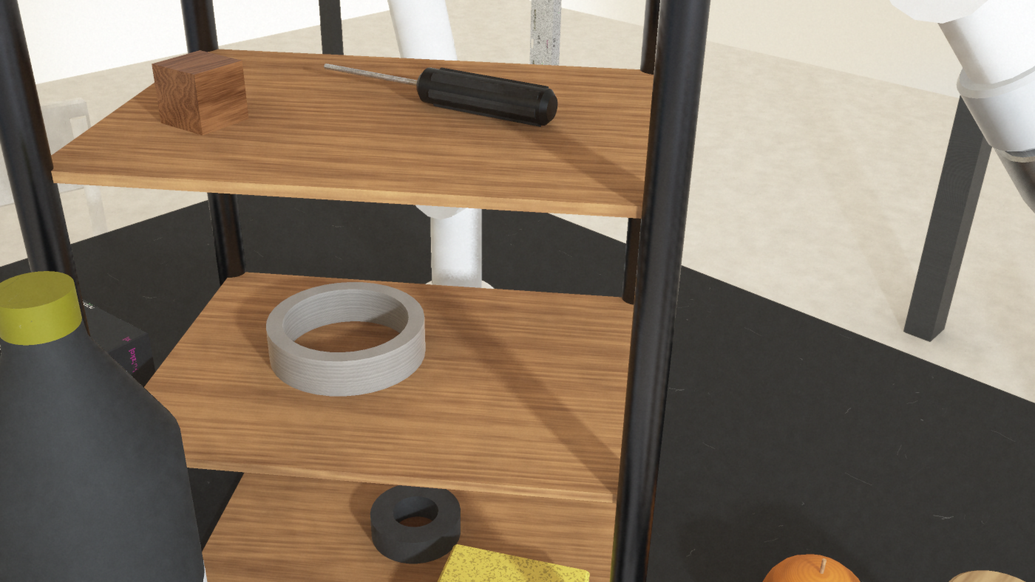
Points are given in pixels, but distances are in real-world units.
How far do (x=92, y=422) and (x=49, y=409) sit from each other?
0.054ft

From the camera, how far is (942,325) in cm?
281.6

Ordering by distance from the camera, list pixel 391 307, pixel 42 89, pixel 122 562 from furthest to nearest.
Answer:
pixel 42 89
pixel 391 307
pixel 122 562

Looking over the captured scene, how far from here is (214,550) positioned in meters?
0.694

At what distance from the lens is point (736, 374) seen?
0.912 meters

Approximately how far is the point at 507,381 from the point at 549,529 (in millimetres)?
170

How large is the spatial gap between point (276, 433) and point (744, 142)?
3830 mm

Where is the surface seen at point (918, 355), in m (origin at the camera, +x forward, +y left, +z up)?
(2.722, -1.089, -0.176)

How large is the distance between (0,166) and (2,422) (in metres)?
1.609

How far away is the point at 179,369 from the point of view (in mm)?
602

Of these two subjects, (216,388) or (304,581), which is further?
(304,581)

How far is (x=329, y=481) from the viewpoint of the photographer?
760 mm

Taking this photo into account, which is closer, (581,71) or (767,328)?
(581,71)

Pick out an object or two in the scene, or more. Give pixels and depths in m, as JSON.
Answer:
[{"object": "screwdriver", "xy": [477, 94], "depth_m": 0.522}, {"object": "block", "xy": [200, 91], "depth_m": 0.490}]

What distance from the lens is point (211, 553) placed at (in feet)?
2.267

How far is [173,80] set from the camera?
49.4 centimetres

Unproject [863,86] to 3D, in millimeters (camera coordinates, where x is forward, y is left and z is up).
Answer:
(4883, -1683, 999)

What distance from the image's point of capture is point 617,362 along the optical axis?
61.9cm
